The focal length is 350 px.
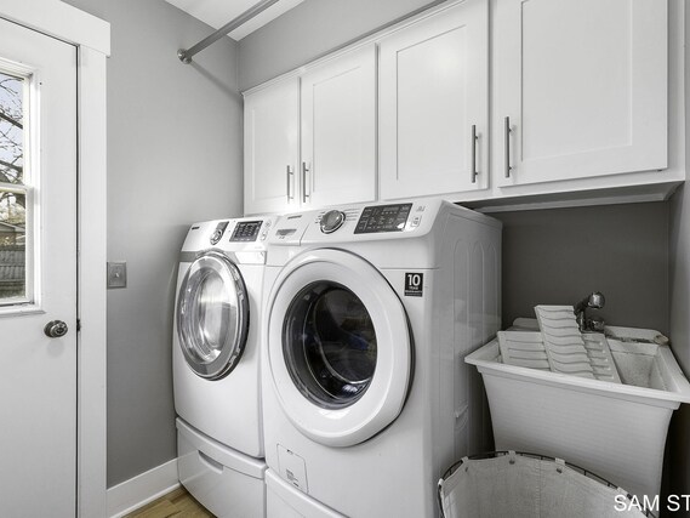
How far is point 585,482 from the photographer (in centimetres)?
95

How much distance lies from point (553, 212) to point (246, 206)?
1697 mm

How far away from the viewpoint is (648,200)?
4.17 ft

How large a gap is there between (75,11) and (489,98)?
5.99 ft

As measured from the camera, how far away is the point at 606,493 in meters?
0.91

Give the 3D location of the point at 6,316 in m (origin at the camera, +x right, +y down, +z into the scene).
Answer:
(-1.33, 0.23, 1.46)

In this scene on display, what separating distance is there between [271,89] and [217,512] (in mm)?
2226

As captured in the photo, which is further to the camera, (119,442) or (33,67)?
(119,442)

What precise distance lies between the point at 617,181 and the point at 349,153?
108 cm

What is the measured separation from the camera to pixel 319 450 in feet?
4.03

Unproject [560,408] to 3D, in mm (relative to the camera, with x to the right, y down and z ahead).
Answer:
(653, 450, 1032)

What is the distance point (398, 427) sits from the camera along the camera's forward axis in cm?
104

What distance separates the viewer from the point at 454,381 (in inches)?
44.4

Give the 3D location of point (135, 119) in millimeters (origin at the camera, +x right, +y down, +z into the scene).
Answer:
(-1064, -710, 1847)

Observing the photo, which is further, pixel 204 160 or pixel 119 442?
pixel 204 160

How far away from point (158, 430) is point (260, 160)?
5.23 feet

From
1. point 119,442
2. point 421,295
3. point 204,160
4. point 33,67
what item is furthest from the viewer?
point 204,160

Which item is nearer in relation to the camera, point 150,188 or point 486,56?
point 486,56

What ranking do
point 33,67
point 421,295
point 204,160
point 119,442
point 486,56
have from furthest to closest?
point 204,160
point 119,442
point 33,67
point 486,56
point 421,295

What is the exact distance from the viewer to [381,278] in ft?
3.52

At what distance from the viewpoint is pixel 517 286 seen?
1585mm

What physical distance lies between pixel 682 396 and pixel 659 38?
0.97m

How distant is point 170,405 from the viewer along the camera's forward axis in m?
1.99
